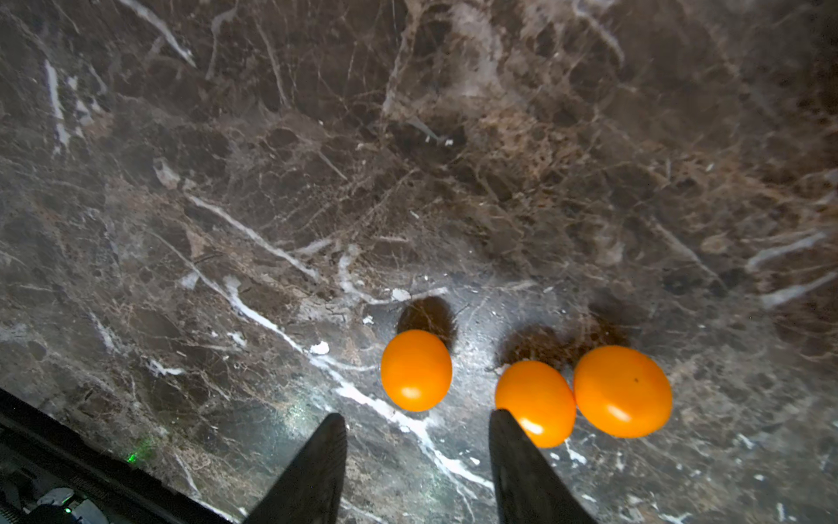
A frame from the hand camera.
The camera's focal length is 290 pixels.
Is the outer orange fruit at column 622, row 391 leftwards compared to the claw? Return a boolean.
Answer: false
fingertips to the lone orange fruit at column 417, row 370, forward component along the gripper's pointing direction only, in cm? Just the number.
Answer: 3.0
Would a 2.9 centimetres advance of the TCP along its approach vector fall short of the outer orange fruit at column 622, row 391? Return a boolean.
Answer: false
